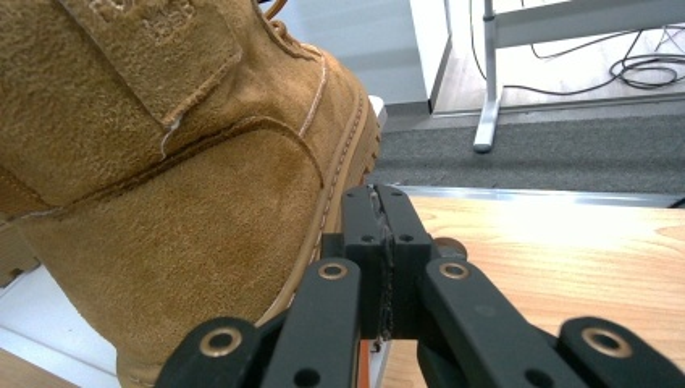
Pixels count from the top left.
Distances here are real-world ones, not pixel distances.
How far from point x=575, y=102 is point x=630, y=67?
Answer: 12.6 inches
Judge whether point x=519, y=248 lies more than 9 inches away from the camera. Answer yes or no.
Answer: yes
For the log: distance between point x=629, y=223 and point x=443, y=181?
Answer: 40.7 inches
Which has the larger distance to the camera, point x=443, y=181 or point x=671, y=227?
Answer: point x=443, y=181
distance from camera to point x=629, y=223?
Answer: 12.9 inches
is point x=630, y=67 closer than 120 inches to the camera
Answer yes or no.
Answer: yes
